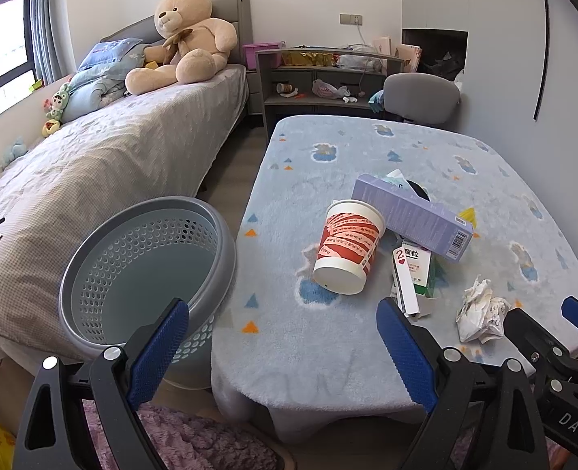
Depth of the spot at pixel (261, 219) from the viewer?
It's about 13.6 inches away.

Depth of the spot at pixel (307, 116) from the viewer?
It's about 25.4 inches away.

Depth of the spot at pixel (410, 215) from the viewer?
It's about 10.0 inches away.

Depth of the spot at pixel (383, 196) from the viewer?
It's about 10.5 inches away.

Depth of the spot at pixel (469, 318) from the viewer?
It's about 7.7 inches away.

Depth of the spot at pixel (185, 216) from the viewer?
It's about 14.2 inches away.

